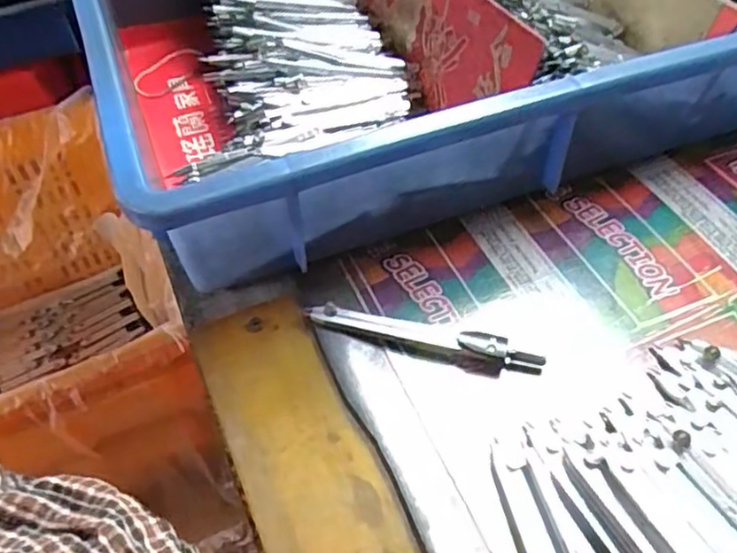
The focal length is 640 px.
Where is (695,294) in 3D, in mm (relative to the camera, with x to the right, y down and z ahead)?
(167, 10, 324)

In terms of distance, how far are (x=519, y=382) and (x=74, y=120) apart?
573mm

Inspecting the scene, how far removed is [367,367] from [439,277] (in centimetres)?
7.0

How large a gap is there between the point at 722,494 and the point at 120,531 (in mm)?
221

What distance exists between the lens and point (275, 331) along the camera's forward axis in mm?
315

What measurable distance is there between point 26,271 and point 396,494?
2.079ft

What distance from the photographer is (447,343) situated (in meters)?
0.303

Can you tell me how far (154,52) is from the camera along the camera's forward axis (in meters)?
0.479

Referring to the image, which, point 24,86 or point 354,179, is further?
point 24,86

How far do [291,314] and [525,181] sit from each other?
150 mm

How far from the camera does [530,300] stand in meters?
0.325

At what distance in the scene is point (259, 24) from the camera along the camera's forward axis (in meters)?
0.426

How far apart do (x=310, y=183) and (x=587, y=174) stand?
0.612 ft

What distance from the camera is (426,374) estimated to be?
302 millimetres

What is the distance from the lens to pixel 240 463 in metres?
0.266

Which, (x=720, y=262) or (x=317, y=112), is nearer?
(x=720, y=262)

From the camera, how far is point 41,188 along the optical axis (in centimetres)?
69.5

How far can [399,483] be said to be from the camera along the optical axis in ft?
0.848

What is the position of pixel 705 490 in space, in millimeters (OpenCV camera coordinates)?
(127, 81, 237)

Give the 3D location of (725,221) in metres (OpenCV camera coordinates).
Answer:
(0.200, -0.031, 0.356)

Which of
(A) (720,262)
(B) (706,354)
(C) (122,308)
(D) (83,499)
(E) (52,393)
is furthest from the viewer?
(C) (122,308)

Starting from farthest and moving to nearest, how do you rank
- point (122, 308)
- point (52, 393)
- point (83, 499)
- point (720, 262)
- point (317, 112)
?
point (122, 308)
point (52, 393)
point (317, 112)
point (720, 262)
point (83, 499)

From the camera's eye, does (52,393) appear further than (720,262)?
Yes
